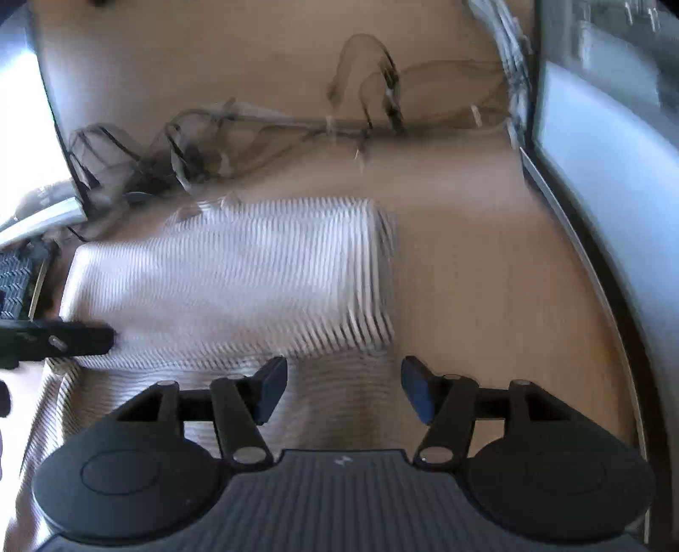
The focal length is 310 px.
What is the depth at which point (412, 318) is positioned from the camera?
0.636 feet

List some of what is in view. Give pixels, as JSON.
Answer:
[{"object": "keyboard", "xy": [17, 280]}]

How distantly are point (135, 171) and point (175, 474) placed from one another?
20.14 inches

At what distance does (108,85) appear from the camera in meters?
0.296

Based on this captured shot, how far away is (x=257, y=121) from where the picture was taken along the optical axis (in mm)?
322

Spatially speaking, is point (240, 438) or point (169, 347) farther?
point (169, 347)

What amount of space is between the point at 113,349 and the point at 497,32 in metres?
0.449

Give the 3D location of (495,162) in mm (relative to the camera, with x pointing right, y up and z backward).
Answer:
(161, 129, -292)

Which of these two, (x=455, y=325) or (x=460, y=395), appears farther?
(x=455, y=325)

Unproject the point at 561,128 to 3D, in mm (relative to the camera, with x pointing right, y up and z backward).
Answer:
(200, 144, -216)

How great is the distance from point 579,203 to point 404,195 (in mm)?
158

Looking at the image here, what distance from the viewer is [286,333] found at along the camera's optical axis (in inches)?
5.90

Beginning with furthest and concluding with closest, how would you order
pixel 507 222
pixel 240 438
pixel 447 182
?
1. pixel 447 182
2. pixel 507 222
3. pixel 240 438

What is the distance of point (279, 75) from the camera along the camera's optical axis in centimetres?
29.4

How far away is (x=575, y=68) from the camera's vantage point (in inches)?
6.49

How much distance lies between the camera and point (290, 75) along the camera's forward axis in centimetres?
29.3

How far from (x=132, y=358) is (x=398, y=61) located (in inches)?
14.07

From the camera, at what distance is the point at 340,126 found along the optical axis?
0.311 metres
